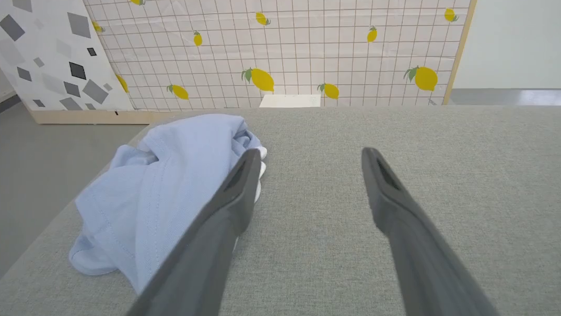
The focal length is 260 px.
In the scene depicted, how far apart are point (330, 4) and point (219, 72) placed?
46.5 centimetres

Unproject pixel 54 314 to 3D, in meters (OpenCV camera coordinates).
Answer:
(-0.194, 0.134, 0.231)

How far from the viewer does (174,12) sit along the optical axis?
836mm

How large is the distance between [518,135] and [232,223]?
42.6 cm

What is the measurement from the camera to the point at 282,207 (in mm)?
282

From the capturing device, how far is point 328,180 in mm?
302

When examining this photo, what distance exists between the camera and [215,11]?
0.81m

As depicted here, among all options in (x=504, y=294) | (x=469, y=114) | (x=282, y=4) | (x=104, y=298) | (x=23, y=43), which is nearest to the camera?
(x=504, y=294)

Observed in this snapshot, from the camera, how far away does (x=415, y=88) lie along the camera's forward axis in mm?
877

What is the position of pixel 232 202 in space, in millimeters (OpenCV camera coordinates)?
(-16, 15, 87)

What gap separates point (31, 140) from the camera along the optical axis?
48.06 inches

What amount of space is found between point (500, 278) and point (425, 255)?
20.6cm

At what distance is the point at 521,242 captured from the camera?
0.21m

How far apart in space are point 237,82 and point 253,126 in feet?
2.03

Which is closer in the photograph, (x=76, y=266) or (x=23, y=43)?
(x=76, y=266)

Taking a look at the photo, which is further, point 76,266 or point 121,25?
point 121,25

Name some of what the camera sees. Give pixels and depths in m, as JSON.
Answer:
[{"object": "garment", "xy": [161, 195], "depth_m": 0.227}]

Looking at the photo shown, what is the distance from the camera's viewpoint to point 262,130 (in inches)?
15.97
